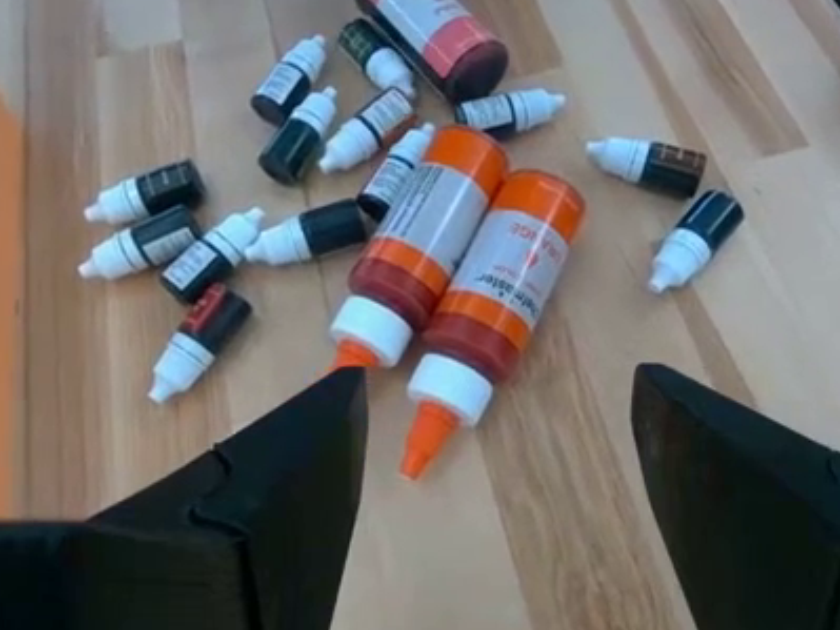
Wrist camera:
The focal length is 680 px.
From the white cap @ column 369, row 325, the jaws are off to the right as seen in the photo.
When the orange food coloring bottle @ column 476, row 336 and the red-capped bottle @ column 449, row 45 are compared, the object farther from the robot's fingertips is the red-capped bottle.
The white cap @ column 369, row 325 is the target; the vertical direction the red-capped bottle @ column 449, row 45 needs to travel in the image is down.
